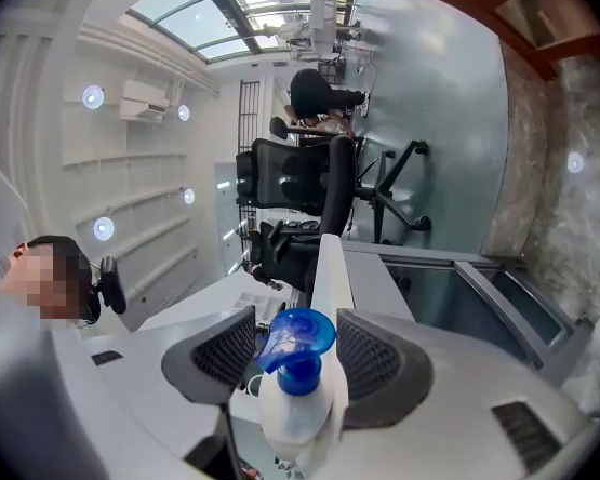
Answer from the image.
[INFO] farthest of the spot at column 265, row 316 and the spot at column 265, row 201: The spot at column 265, row 316
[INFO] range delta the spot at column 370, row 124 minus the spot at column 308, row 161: 1.5 feet
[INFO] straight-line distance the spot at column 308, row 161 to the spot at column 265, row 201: 1.5 feet
